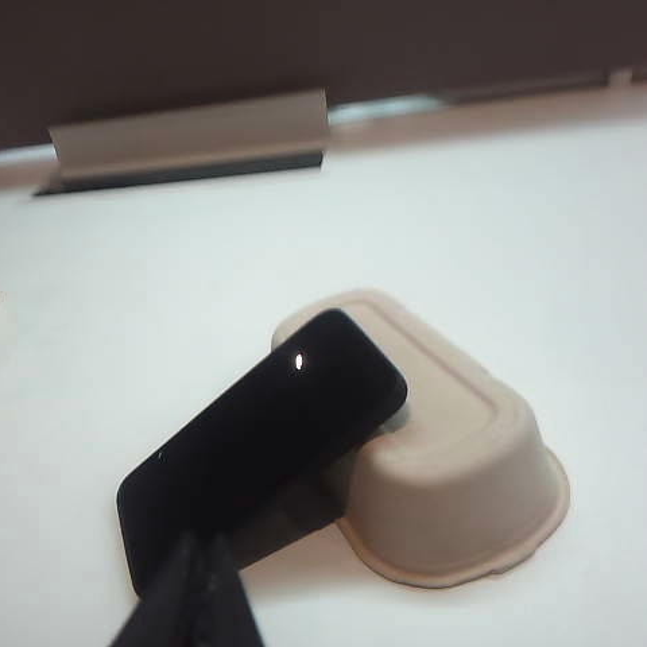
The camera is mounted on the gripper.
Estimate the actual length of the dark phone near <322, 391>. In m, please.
Approx. 0.162 metres

